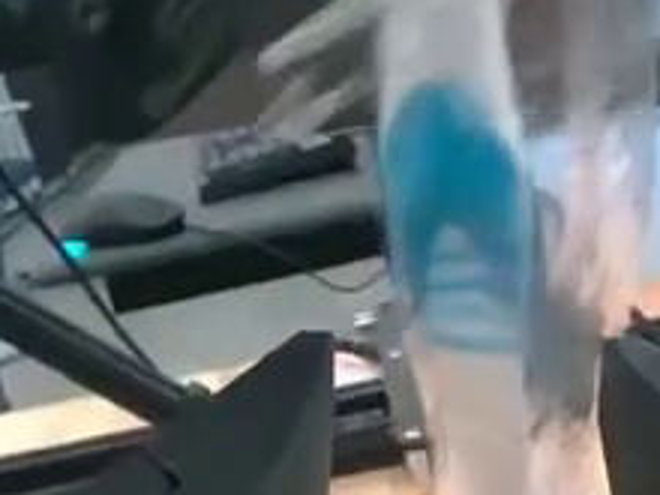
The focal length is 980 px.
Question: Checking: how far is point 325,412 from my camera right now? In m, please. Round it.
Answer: 0.10

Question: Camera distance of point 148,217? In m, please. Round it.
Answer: 0.87

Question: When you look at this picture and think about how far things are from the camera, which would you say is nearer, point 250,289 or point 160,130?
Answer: point 160,130

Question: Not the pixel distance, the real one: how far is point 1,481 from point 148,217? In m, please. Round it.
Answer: 0.33

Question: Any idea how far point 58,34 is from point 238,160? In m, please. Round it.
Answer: 0.83

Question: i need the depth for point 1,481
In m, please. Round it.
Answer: 0.58

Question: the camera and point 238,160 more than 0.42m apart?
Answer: Yes.

